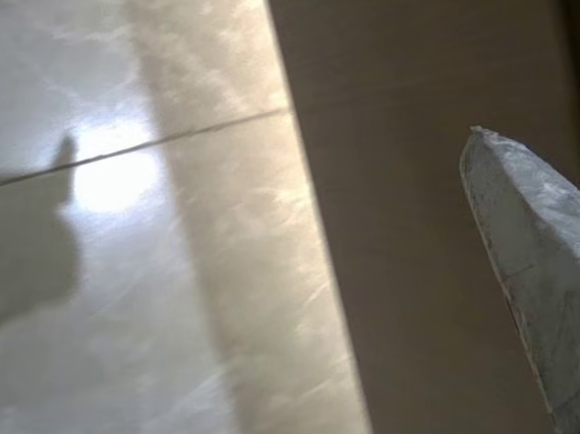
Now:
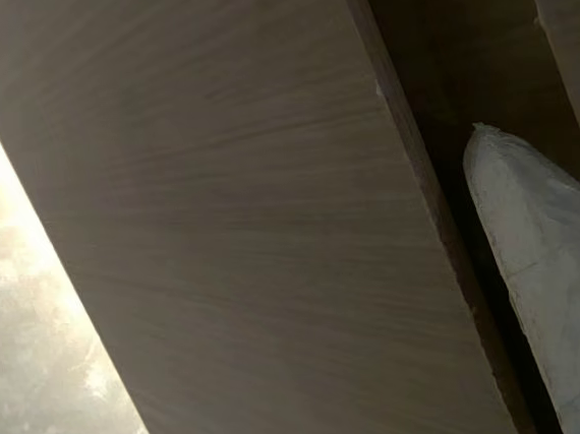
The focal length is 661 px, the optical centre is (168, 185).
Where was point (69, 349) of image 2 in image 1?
[291, 298]
